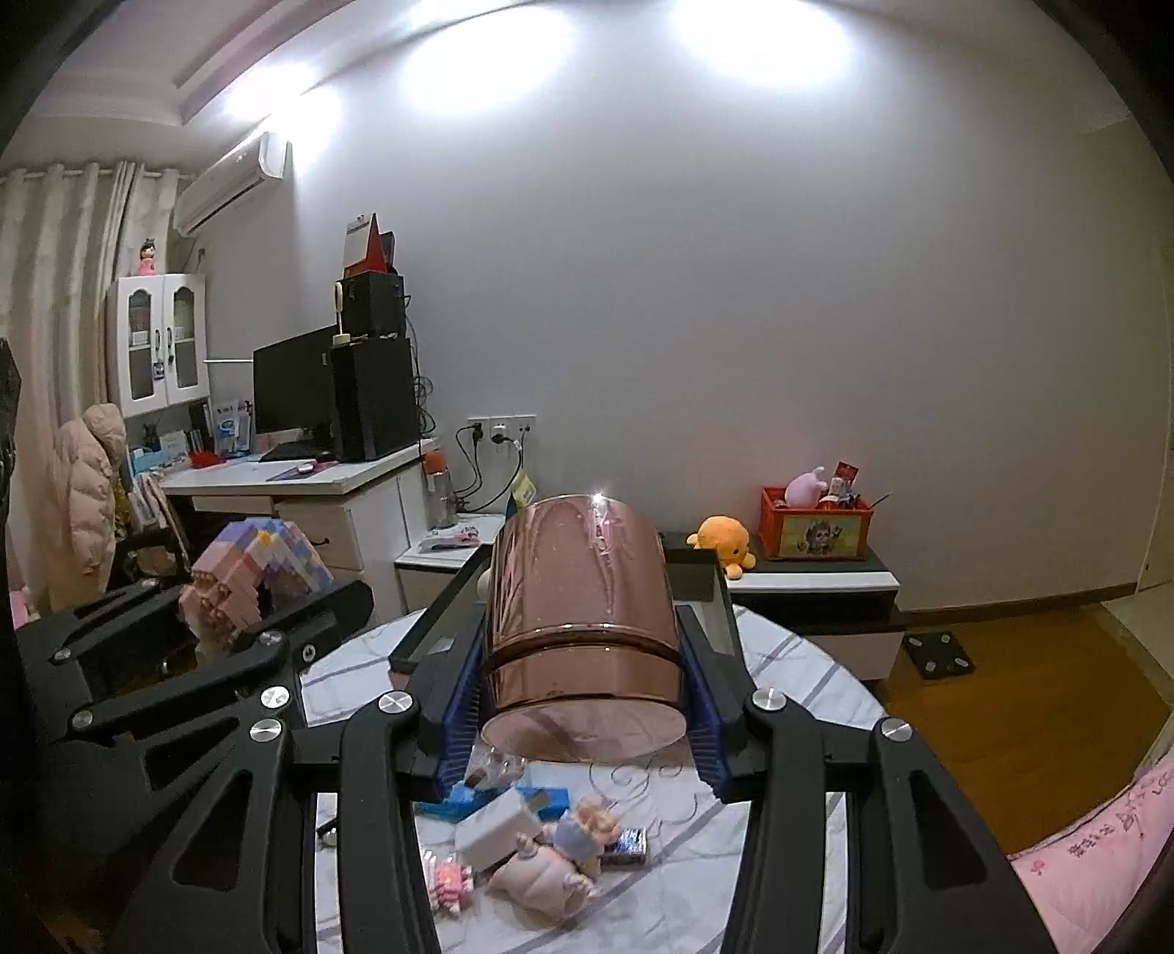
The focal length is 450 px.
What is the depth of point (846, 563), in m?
1.145
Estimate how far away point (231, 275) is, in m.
1.530
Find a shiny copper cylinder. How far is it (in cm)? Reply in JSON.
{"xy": [580, 634], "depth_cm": 8.5}
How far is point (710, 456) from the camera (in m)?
1.376
